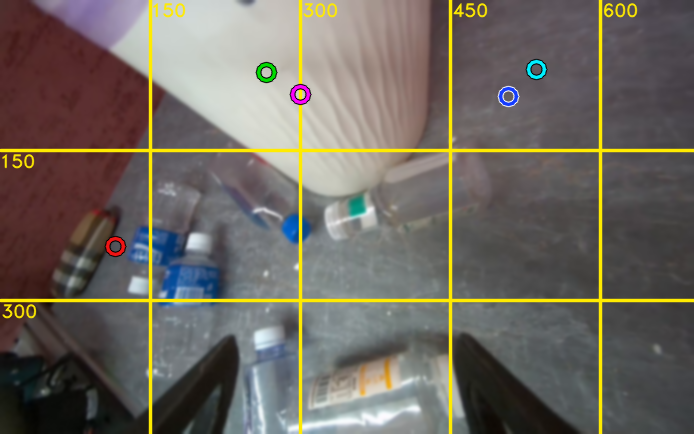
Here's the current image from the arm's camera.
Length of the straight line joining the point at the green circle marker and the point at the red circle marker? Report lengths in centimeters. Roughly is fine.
54cm
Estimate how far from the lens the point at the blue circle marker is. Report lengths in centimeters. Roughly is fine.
28cm
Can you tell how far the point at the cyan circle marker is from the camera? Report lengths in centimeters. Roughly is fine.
28cm
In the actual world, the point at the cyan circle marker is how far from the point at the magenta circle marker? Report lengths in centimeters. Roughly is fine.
29cm
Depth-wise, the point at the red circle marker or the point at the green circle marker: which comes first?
the point at the green circle marker
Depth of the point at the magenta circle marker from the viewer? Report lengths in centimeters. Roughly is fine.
16cm
